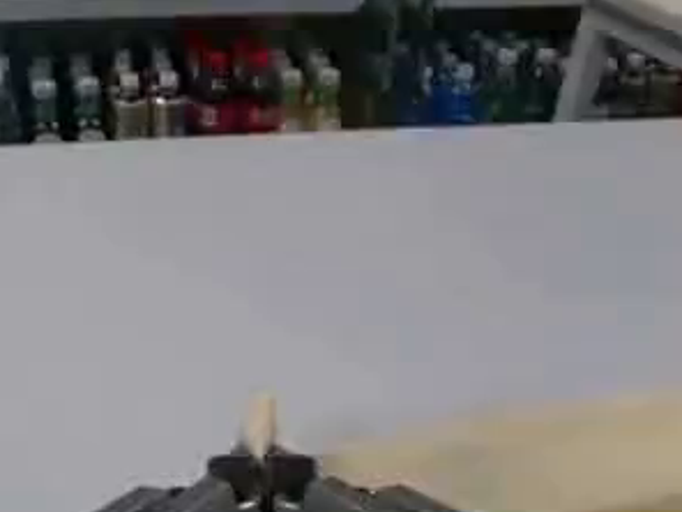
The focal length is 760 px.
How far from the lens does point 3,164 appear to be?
1.633 ft

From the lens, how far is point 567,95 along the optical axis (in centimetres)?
134.5

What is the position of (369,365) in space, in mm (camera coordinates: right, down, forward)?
(12, 52, 367)

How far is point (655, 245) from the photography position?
1.647 feet

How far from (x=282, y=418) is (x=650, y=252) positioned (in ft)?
0.91

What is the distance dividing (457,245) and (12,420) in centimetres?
27.8

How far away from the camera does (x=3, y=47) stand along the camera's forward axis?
1321 millimetres

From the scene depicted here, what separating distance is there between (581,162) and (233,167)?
0.854ft

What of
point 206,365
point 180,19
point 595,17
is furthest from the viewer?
point 180,19

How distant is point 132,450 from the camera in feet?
0.98

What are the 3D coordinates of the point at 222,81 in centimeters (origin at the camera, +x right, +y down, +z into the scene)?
(-20.9, -30.0, 130.9)

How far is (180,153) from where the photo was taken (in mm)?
537

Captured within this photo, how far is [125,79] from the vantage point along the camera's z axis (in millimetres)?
1267

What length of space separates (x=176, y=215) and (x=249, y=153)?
0.11m

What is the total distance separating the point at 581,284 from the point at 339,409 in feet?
0.61

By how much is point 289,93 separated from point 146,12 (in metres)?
0.29

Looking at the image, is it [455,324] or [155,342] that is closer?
[155,342]

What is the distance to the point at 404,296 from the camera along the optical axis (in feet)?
1.38

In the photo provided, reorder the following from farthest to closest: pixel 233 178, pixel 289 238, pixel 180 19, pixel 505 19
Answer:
pixel 505 19
pixel 180 19
pixel 233 178
pixel 289 238

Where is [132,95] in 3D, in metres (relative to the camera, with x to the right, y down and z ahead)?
(-0.359, -0.275, 1.274)

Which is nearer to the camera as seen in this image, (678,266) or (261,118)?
(678,266)

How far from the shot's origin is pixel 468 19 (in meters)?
1.60

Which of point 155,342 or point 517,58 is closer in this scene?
point 155,342
